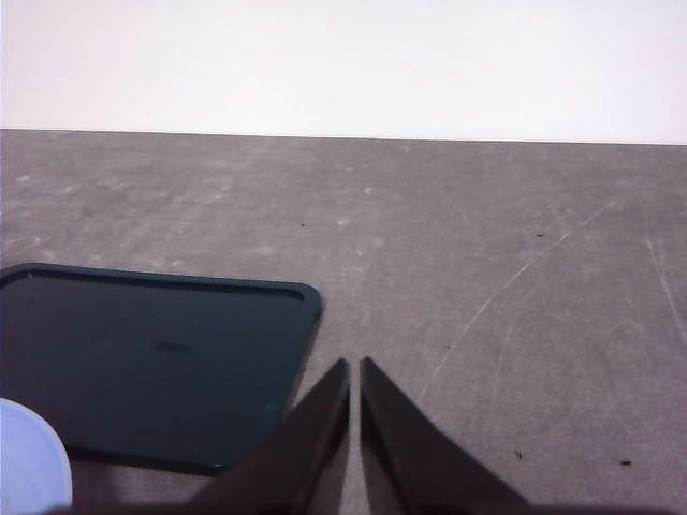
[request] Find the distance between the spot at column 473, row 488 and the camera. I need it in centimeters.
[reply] That's 6.8 cm.
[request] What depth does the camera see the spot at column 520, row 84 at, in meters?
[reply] The spot at column 520, row 84 sits about 0.650 m away.
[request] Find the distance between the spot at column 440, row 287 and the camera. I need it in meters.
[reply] It's roughly 0.383 m from the lens.
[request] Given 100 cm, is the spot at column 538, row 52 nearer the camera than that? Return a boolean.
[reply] True
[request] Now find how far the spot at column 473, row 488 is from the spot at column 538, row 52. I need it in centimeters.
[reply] Best guess: 67.0 cm.
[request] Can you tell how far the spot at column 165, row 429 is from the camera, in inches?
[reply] I'd estimate 10.3 in.
